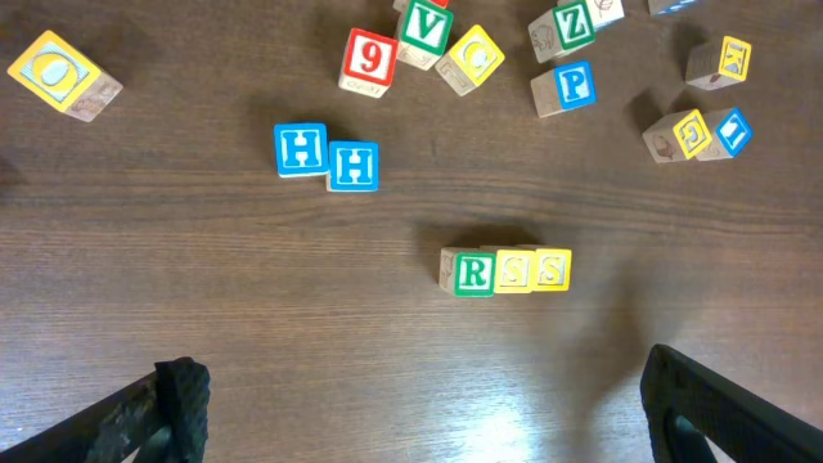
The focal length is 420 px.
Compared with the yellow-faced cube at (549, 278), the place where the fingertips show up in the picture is lower.
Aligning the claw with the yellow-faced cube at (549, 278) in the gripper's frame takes 10.1 cm right and 9.2 cm down.
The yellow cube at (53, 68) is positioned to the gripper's left.
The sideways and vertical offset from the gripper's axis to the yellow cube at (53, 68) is 18.6 cm left and 5.4 cm up.
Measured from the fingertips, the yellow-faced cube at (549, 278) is 23.3 cm away.
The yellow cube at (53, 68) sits 21.5 cm from the camera.
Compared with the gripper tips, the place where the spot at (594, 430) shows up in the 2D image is lower.
